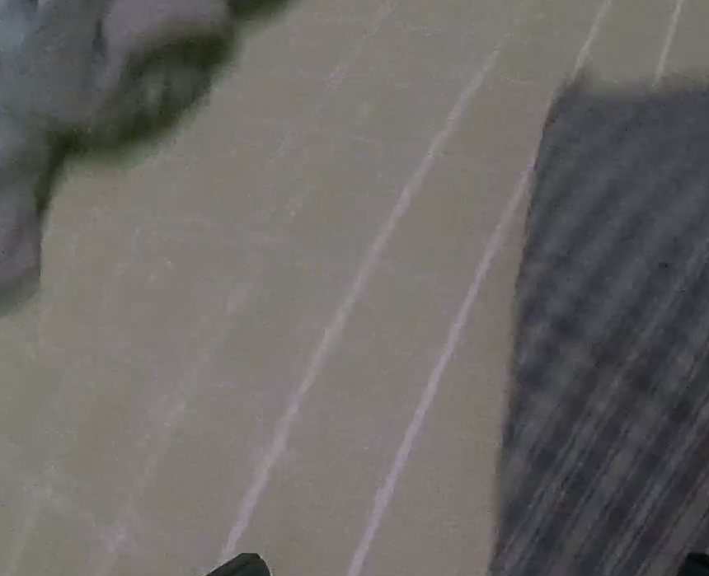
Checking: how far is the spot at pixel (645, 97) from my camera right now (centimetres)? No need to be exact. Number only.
25
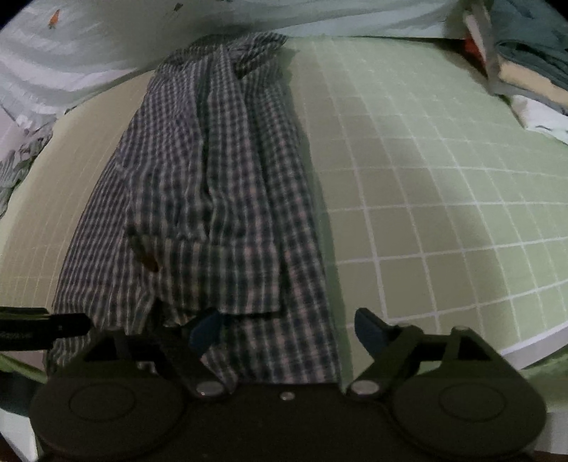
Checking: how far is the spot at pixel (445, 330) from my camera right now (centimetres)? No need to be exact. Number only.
15
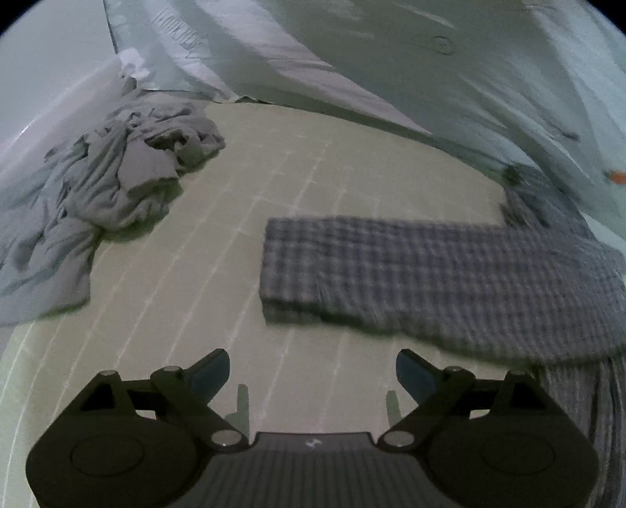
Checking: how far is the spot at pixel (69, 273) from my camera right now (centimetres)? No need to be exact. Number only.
19
